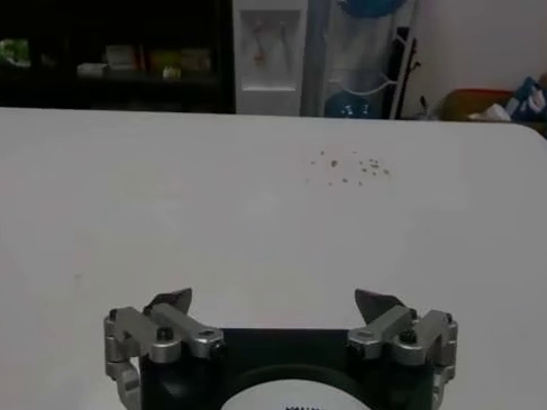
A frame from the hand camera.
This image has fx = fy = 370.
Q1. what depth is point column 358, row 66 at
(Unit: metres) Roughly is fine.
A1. 1.9 meters

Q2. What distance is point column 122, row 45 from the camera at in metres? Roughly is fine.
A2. 1.8 meters

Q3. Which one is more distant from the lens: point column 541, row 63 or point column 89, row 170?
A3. Point column 541, row 63

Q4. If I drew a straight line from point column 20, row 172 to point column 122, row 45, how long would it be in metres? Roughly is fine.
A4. 1.6 meters

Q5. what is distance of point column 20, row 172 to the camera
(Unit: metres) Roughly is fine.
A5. 0.5 meters

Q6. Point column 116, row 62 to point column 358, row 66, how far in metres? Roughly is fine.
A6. 1.2 meters

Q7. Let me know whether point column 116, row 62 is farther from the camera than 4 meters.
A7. No

